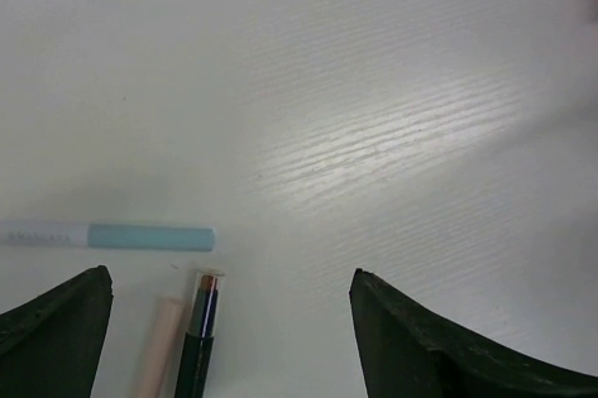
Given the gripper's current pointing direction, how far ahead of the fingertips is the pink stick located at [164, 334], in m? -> Close to 0.051 m.
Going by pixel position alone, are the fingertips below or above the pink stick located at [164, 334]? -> The fingertips appear above the pink stick located at [164, 334] in the photo.
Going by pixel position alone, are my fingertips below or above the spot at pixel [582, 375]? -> The fingertips appear above the spot at pixel [582, 375] in the picture.
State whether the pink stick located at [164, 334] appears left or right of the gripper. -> Going by the photo, left.
